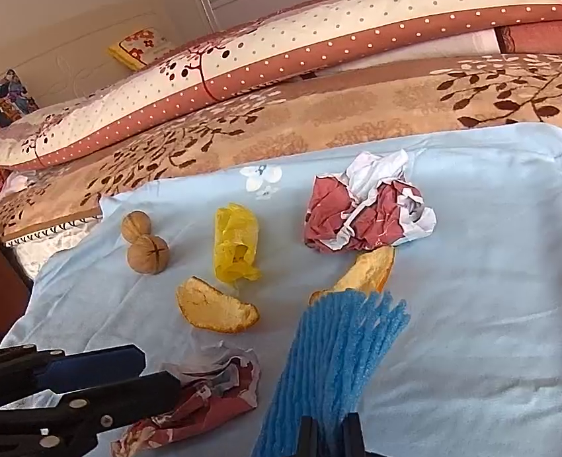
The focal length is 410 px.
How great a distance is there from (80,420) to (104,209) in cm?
41.9

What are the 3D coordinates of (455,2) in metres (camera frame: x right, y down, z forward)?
(0.231, -0.346, 0.491)

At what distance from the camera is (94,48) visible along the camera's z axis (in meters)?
1.760

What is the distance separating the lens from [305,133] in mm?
475

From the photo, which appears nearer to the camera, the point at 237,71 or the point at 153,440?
the point at 153,440

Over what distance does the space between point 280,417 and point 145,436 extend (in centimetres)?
9.3

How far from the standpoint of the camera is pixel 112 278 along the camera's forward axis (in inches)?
14.40

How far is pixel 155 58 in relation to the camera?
1.898 m

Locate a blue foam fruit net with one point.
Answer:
(341, 353)

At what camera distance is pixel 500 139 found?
0.310 meters

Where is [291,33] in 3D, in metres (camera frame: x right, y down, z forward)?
(0.008, -0.329, 0.627)

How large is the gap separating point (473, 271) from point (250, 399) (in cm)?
14.2

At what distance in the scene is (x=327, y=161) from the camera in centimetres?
36.9

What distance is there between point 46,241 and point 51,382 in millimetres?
754

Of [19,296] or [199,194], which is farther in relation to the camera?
[19,296]

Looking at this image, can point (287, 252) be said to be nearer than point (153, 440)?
No

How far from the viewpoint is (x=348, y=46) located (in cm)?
59.6

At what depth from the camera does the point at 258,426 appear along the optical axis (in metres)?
0.176
